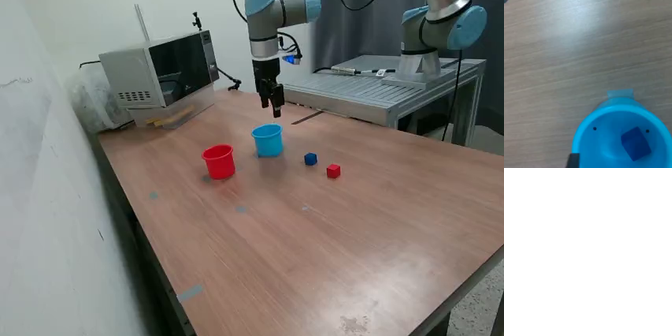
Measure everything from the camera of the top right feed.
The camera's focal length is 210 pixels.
- Tell me the distance from the viewpoint to the dark blue cube at pixel x=635, y=143. Measure in mm. Use a full sentence.
- The dark blue cube at pixel x=635, y=143 sits 246 mm from the camera.
- the blue cup at pixel x=589, y=133 further than 500 mm from cam
- Nope.
- Could you estimate how far the spot at x=513, y=133 is from the camera, in mm? Use a full sentence.
- Judging by eye, the spot at x=513, y=133 is 304 mm from the camera.
- In this photo, does the spot at x=542, y=102 lie less than 390 mm from the point the shot was taken from?
- Yep.
- What distance is there between the blue cup at pixel x=589, y=133 and the dark blue cube at pixel x=635, y=143, in mm? Use a full sentence.
- The blue cup at pixel x=589, y=133 and the dark blue cube at pixel x=635, y=143 are 58 mm apart.
- If I drew a straight line from the spot at x=542, y=102 to the spot at x=610, y=158, how long would it be, in mm? Use a full sentence.
- Measured point to point, the spot at x=542, y=102 and the spot at x=610, y=158 are 117 mm apart.
- How far does the spot at x=564, y=160 lie from the point of view of this shot, in mm? Use a full sentence.
- Relative to the camera, the spot at x=564, y=160 sits at a depth of 300 mm.
- What's the distance from my viewpoint to the spot at x=610, y=158, in mm? Use a full sentence.
- The camera sees the spot at x=610, y=158 at a depth of 281 mm.
